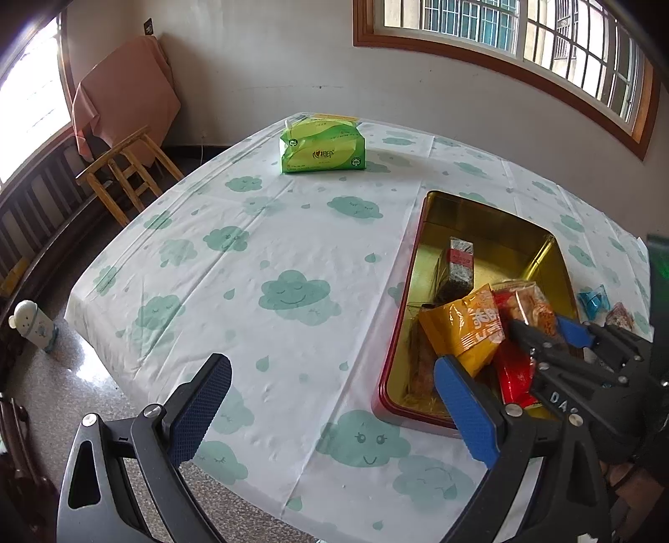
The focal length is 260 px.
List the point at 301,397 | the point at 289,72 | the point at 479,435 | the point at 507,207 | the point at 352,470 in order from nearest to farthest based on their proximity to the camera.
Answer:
the point at 479,435, the point at 352,470, the point at 301,397, the point at 507,207, the point at 289,72

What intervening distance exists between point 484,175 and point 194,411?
0.52 m

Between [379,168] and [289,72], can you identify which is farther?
[289,72]

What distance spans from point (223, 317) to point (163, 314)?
7.4 cm

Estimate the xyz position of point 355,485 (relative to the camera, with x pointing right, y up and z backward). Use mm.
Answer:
(16, -142, -140)

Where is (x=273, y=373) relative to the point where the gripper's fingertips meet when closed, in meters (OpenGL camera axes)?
(-0.047, -0.037, -0.065)

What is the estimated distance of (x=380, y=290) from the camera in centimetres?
24.2

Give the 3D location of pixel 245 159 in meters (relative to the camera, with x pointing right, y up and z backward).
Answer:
(-0.165, 0.236, -0.428)

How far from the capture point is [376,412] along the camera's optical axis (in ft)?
0.57

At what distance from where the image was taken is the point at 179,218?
0.33 m

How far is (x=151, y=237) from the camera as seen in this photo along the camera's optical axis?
0.31m

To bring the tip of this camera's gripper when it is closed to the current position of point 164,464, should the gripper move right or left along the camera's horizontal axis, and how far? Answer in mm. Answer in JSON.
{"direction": "left", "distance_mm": 42}

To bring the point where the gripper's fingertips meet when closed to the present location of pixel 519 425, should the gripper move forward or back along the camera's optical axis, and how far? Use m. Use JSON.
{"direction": "back", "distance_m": 0.076}

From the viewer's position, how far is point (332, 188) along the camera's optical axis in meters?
0.35

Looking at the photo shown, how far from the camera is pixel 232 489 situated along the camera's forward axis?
135mm

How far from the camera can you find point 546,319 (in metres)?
0.15

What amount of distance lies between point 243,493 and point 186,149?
243.7 centimetres

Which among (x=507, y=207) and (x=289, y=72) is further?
(x=289, y=72)

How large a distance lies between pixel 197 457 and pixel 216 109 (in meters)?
2.00

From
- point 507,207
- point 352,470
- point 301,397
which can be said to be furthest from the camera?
point 507,207

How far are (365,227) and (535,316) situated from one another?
20.9cm

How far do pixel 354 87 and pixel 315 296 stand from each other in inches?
49.16

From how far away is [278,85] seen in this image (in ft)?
3.71

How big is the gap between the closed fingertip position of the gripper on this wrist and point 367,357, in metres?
0.08

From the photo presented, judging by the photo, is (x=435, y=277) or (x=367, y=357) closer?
(x=367, y=357)

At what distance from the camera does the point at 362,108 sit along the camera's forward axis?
1073 millimetres

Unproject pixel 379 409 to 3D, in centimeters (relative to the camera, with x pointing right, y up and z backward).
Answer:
(3.5, -9.4, -17.6)
